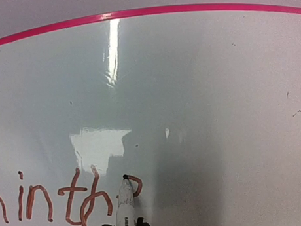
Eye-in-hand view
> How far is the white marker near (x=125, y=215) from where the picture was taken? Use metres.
0.09 metres
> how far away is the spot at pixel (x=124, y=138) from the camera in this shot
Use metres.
0.15 metres
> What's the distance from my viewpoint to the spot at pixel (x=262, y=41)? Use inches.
6 inches
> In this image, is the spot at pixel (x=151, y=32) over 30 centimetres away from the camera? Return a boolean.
false
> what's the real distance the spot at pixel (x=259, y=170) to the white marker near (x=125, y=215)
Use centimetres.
11 centimetres
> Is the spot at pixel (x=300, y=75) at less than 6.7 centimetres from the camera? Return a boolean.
false
